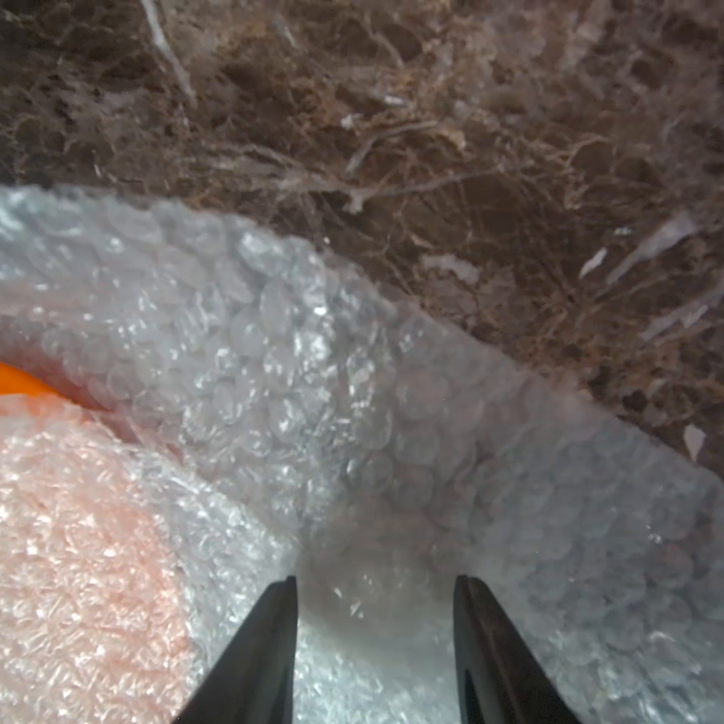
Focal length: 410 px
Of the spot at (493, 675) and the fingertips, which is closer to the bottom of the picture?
The spot at (493, 675).
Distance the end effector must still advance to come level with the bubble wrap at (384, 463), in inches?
Approx. 1.2 inches.
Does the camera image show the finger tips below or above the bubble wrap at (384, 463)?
Below.
